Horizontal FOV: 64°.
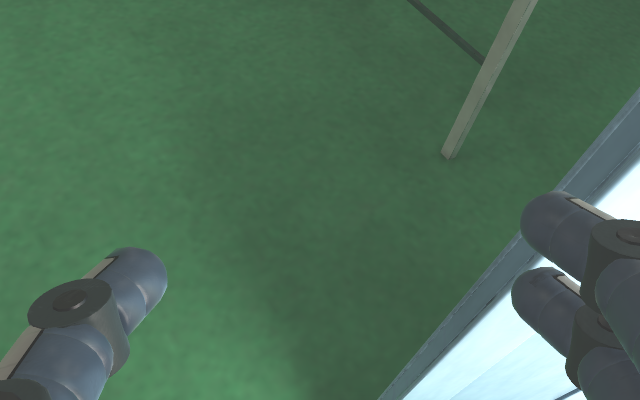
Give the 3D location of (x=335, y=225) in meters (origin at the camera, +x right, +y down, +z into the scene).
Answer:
(0.053, 0.087, 1.744)

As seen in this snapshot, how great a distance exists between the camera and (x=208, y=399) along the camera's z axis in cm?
137.3

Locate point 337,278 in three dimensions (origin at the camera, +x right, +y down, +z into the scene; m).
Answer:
(0.056, 0.251, 1.629)

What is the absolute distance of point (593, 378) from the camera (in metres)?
0.091

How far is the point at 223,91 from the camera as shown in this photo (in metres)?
2.047

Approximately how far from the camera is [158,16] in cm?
226.5

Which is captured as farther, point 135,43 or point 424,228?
point 135,43

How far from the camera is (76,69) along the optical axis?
2.017 metres

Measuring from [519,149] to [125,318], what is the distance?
2148mm

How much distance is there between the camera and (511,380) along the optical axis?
2.708 ft

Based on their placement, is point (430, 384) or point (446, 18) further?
point (446, 18)

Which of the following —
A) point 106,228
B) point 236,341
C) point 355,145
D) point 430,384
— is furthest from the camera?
point 355,145

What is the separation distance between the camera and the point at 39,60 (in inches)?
79.54

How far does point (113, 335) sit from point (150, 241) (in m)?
1.606

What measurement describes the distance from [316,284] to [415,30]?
1.441 m

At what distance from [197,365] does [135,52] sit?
1.348 meters

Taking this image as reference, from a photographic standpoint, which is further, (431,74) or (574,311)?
(431,74)

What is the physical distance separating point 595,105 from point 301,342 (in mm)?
1731

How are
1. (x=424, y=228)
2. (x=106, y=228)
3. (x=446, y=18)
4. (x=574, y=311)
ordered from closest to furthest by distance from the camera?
(x=574, y=311), (x=106, y=228), (x=424, y=228), (x=446, y=18)

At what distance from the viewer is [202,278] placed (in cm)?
157.2

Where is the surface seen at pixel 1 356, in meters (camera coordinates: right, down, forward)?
(-0.858, 0.422, 1.371)

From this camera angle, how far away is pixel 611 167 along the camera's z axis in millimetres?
364

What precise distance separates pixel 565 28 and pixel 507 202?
126.7cm
